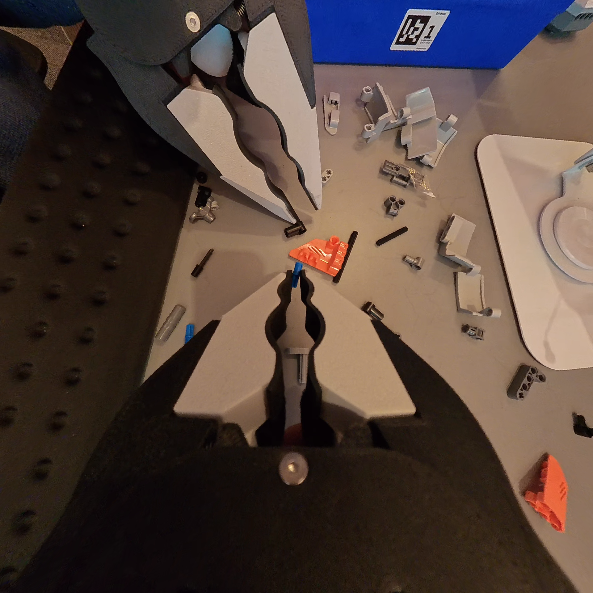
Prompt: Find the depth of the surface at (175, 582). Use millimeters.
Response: Its depth is about 37 millimeters.

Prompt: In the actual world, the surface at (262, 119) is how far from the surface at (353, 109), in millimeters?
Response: ~86 millimeters

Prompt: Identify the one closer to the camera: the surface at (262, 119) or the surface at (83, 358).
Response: the surface at (83, 358)

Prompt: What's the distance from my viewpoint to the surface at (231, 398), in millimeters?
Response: Approximately 67 millimeters.

